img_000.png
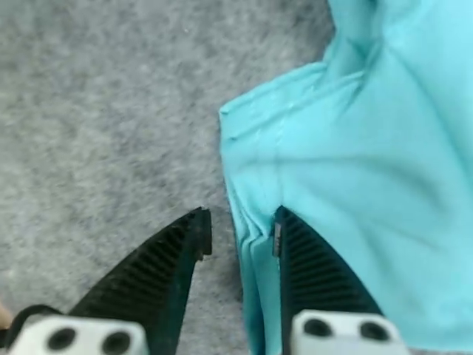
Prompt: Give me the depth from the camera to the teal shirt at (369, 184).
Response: 11.7 cm

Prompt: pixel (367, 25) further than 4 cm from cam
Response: yes

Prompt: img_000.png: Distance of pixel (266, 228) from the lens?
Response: 12.4 cm

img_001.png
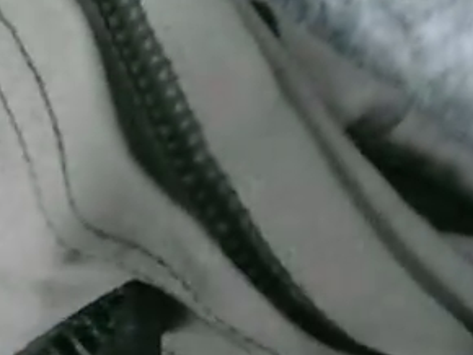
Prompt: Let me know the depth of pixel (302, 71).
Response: 11.0 cm

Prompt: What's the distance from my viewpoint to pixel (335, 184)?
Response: 10.8 cm

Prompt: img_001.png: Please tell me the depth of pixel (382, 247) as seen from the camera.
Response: 10.9 cm

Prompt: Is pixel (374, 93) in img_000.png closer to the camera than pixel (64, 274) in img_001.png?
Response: yes

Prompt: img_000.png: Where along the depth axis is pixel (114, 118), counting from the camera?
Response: 11.0 cm

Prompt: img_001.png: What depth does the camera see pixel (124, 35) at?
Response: 11.0 cm

